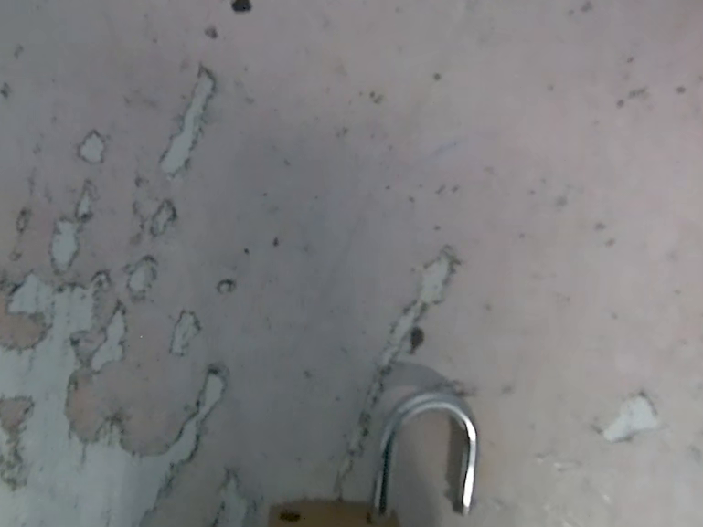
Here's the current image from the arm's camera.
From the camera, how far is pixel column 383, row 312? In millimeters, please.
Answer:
I'd say 100 mm.
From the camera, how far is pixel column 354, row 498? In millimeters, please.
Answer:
I'd say 104 mm.
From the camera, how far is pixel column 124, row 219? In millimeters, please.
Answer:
I'd say 97 mm.
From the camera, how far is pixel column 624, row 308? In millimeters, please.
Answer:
I'd say 102 mm.
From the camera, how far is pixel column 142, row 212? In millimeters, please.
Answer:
I'd say 97 mm.
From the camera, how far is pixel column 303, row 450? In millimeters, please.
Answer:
I'd say 103 mm.
